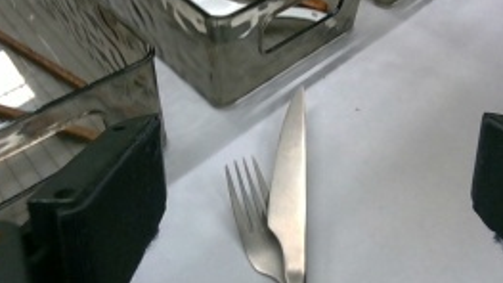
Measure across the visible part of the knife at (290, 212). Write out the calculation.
Physical size ≈ 1.9 cm
Edges: (268, 212), (304, 212)
Size in pixels = 304 − 268 = 36 px
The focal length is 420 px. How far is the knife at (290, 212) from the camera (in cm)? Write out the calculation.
Depth = focal length × physical size ÷ size in pixels = 420 × 1.9 ÷ 36 = 22.2 cm
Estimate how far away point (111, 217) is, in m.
0.07
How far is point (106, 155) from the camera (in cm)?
7.6
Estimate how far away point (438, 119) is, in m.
0.29
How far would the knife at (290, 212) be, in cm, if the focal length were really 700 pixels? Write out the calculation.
Depth = focal length × physical size ÷ size in pixels = 700 × 1.9 ÷ 36 = 36.9 cm
